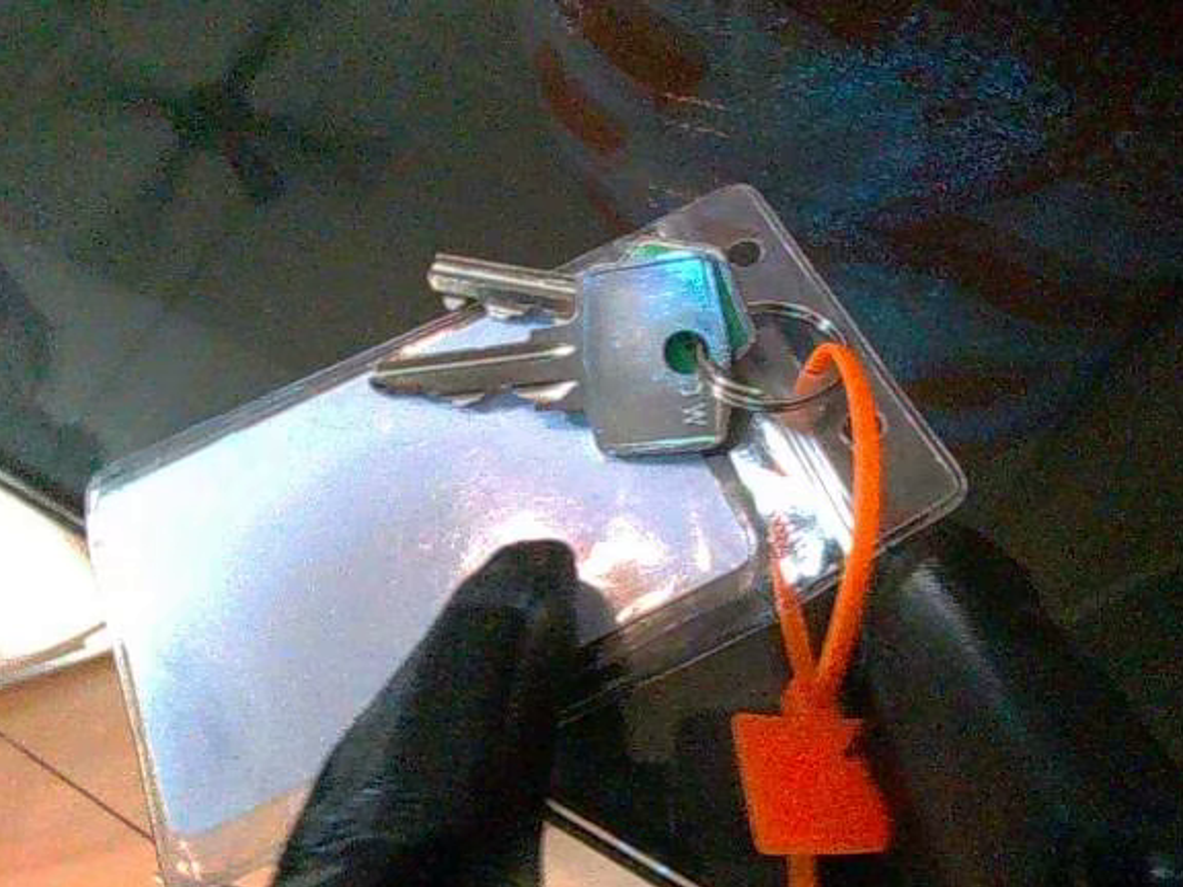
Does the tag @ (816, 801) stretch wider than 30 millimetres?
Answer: No.
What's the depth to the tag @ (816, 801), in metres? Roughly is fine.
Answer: 0.08
